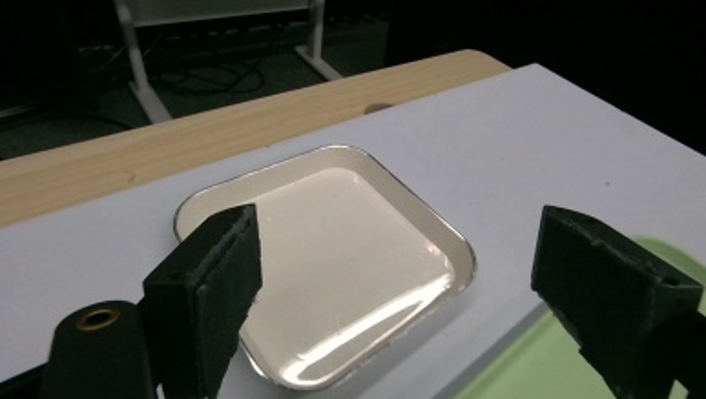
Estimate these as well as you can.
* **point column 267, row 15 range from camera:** 198 cm.
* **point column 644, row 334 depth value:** 6 cm.
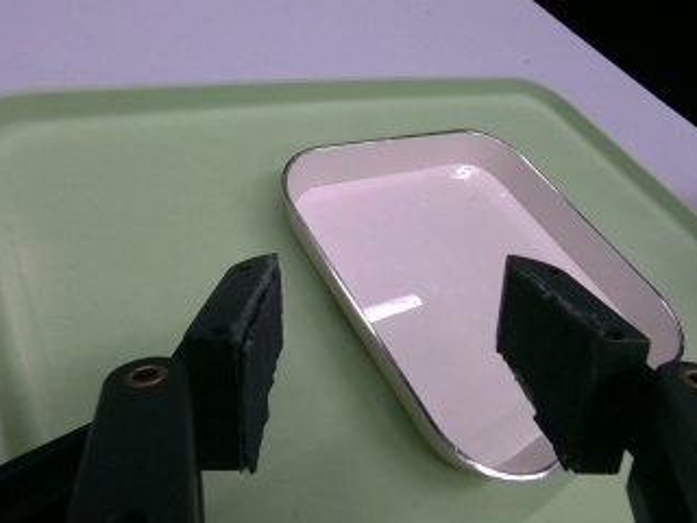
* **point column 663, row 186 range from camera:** 32 cm.
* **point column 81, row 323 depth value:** 15 cm.
